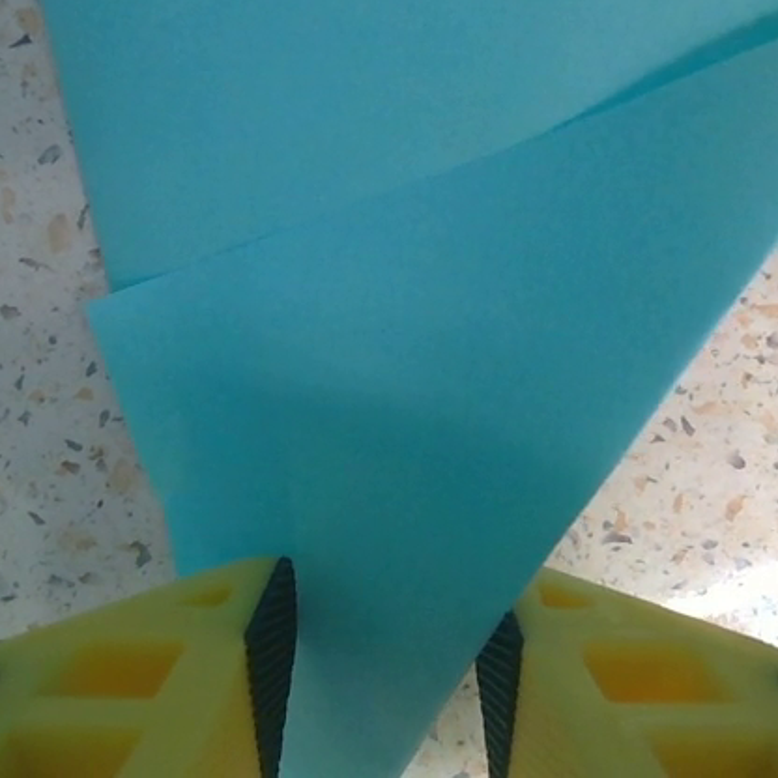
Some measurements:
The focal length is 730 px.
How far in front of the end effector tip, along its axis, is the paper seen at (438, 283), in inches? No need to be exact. Roughly 1in ahead of the tips.
